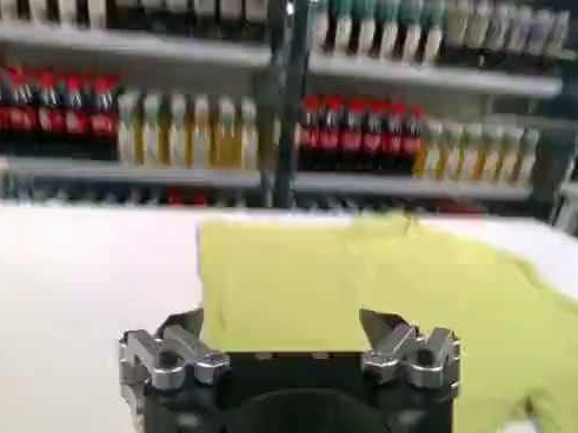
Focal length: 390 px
**Let me know the depth of the point at x=550, y=250. In inches, please. Number only.**
25.2

**Work out how far the point at x=387, y=125 is from the camera's viewpoint. In inches, please. Number only.**
44.9

**Which one is more distant from the lens: the point at x=542, y=234 or the point at x=419, y=47?**
point at x=419, y=47

**Is the point at x=498, y=279 further back in the scene than the point at x=519, y=137? Yes or no?**
No.

